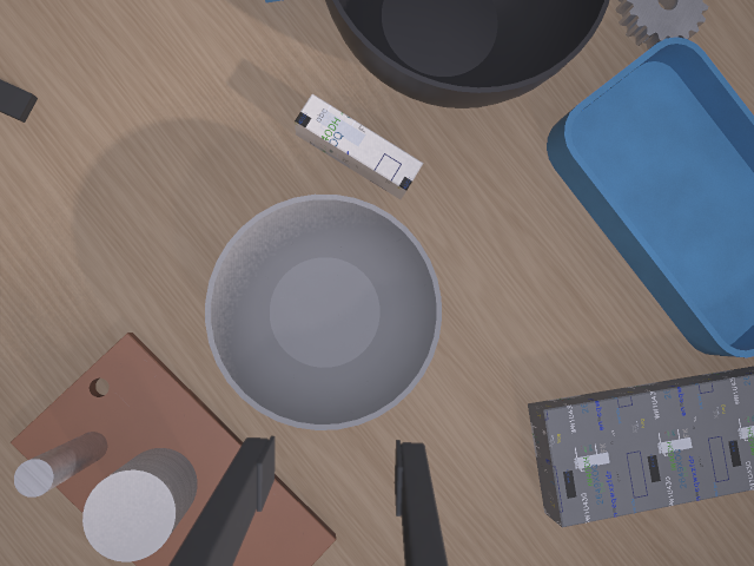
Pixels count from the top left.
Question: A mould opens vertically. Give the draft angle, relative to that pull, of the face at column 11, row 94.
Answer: 90°

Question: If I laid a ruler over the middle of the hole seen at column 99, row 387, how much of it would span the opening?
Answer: 0.011 m

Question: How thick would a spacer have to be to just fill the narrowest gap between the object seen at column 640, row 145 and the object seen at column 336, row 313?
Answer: 0.118 m

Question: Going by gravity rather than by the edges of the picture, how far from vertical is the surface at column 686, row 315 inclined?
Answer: 1°

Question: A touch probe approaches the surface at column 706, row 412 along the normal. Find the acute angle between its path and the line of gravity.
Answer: 0°

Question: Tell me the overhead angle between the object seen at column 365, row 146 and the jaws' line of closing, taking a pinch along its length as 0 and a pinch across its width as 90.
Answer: 29°

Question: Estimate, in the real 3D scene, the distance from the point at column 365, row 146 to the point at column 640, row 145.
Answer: 0.191 m

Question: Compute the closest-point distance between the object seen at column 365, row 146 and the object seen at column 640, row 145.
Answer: 0.091 m

